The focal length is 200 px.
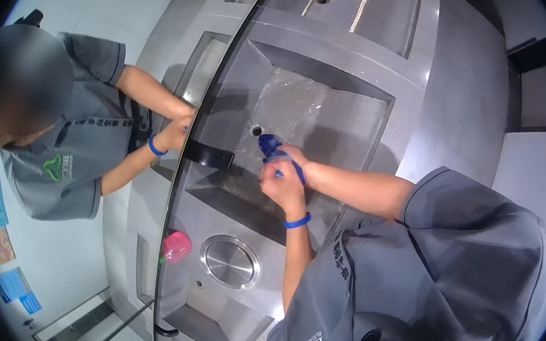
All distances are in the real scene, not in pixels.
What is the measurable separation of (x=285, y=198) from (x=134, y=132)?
1.507 feet

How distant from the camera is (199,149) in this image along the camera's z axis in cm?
41.2

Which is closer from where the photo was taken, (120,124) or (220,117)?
(120,124)

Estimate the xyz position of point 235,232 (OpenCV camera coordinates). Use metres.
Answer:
(-0.110, 0.180, 0.566)

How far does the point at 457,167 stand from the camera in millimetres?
1096

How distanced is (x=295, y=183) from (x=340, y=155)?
25.0 centimetres

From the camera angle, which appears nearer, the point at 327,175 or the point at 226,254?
the point at 327,175

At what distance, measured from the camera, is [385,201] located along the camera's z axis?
0.303m

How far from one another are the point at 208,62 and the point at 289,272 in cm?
60.2

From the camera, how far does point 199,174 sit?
24.24 inches

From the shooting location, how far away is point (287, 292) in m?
0.331

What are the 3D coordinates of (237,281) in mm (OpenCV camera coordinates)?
(-118, 358, 580)

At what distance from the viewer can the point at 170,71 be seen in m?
0.551

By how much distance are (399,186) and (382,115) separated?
28.1 centimetres

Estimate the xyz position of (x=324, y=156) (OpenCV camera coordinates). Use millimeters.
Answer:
(157, -42, 612)

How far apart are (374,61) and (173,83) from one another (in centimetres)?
60.5

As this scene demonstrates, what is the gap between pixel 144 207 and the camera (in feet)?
2.116

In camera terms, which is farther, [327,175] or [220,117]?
[220,117]

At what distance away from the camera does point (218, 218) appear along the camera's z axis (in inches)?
22.49

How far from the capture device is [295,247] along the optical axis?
37.3 centimetres

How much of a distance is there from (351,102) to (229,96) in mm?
373
